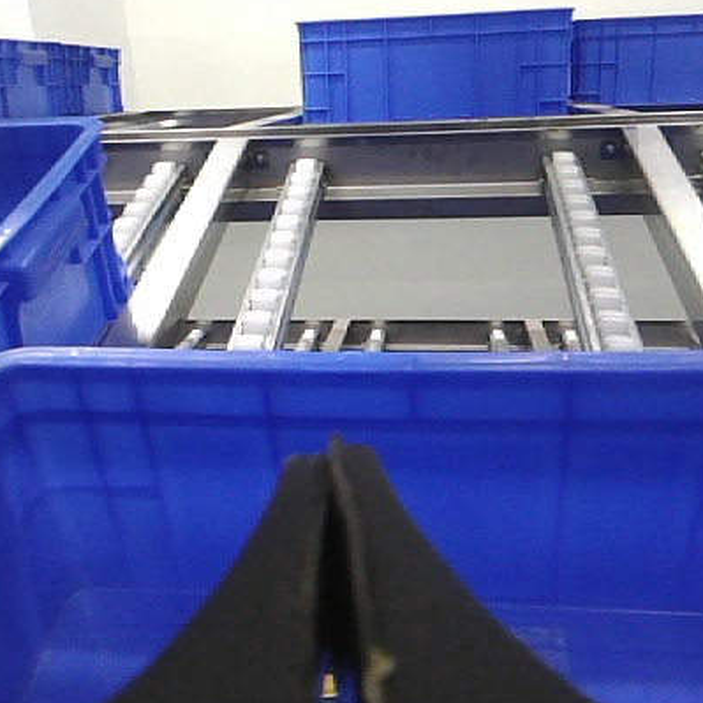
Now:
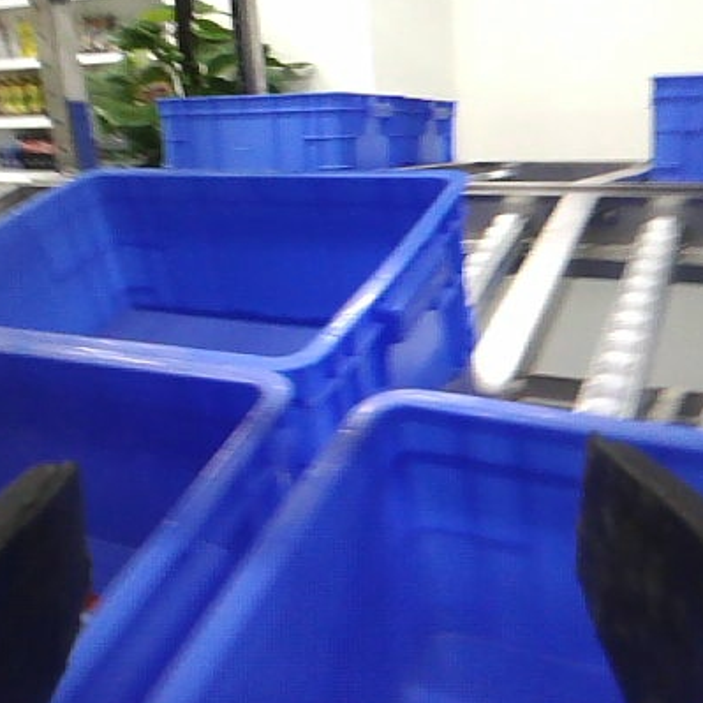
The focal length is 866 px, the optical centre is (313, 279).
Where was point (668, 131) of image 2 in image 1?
[314, 75]
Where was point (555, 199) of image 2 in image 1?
[210, 145]
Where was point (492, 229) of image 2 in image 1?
[150, 178]
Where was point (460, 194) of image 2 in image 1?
[101, 141]
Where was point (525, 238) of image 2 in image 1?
[184, 185]
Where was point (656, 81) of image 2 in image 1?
[300, 27]
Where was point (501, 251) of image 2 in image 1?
[158, 199]
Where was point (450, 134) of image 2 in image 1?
[117, 83]
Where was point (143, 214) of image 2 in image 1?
out of view
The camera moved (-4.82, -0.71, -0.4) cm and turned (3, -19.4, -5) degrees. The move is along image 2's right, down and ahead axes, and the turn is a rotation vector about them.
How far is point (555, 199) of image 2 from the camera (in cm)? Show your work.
Match in image 1: (210, 145)
Lens distortion: small
With the camera's turn undone = (210, 145) rotated by (-3, 19.4, 5) degrees = (517, 194)
Parallax in x = 517 - 555 = -38 px
Pixels from centre = 517 - 313 = 204 px
Depth = (focal length × move right - pixels from centre × move ahead) / parallax = (866 × (-4.82) - 204 × (-0.4)) / (-38) = (-4174.12 - (-81.6)) / (-38) = -4092.52 / (-38) = 107.7 cm
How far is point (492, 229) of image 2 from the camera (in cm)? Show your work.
Match in image 1: (150, 178)
Lens distortion: small
With the camera's turn undone = (150, 178) rotated by (-3, 19.4, 5) degrees = (453, 224)
Parallax in x = 453 - 492 = -39 px
Pixels from centre = 453 - 313 = 140 px
Depth = (focal length × move right - pixels from centre × move ahead) / parallax = (866 × (-4.82) - 140 × (-0.4)) / (-39) = (-4174.12 - (-56)) / (-39) = -4118.12 / (-39) = 105.6 cm
